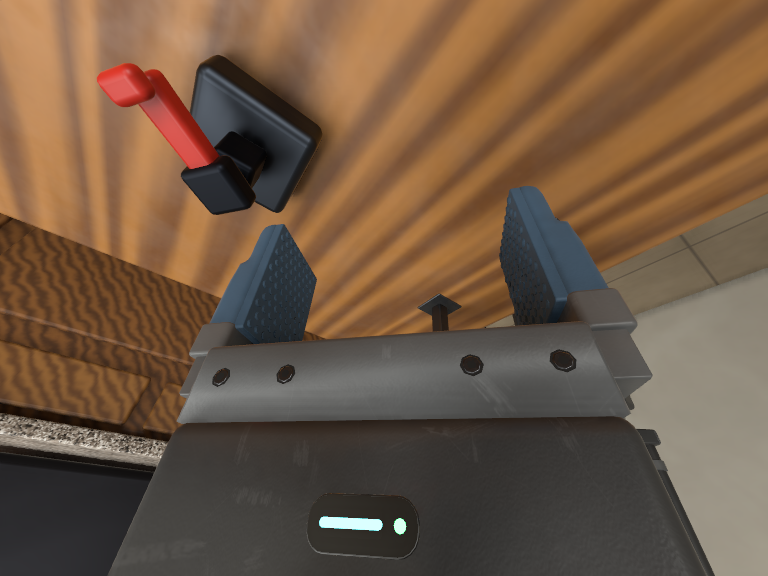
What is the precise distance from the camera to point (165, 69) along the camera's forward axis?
22.2 cm

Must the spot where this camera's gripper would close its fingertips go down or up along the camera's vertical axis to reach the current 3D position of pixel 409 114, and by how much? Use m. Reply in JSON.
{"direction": "up", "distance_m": 0.120}

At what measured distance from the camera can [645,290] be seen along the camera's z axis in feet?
4.929

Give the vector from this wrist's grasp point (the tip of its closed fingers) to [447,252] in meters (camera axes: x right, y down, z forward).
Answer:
(0.071, -0.022, 0.218)

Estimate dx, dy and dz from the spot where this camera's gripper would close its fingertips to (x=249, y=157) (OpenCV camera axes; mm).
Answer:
(-105, -76, 83)

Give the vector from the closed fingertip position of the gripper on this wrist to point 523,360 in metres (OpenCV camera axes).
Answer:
(0.023, 0.036, -0.070)

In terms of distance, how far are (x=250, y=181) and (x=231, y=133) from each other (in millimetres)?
38

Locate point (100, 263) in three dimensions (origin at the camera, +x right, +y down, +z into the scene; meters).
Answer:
(-1.141, -0.099, 1.154)

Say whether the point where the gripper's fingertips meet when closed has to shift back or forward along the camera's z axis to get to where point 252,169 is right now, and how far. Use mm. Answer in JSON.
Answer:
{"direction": "forward", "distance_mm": 80}

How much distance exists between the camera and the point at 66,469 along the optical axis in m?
1.028

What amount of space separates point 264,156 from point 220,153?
0.033 m

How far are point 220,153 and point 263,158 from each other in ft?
0.102

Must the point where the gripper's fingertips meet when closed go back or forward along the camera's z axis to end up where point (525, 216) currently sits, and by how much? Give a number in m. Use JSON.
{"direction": "back", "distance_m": 0.034}

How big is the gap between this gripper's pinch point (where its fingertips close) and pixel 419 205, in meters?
0.184

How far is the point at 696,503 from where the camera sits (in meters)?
1.205

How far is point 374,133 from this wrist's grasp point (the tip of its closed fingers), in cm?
16.3

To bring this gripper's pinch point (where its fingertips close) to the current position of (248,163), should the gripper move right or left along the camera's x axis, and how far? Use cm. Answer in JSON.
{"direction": "left", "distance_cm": 10.4}

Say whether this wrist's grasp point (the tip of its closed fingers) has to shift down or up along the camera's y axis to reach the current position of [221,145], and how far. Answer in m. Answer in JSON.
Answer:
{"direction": "up", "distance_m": 0.080}

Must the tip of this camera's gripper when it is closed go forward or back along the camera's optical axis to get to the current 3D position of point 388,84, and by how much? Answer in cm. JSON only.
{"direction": "forward", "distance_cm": 8.9}

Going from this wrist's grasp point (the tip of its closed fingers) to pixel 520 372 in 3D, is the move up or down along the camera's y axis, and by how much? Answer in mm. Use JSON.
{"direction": "down", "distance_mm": 38}
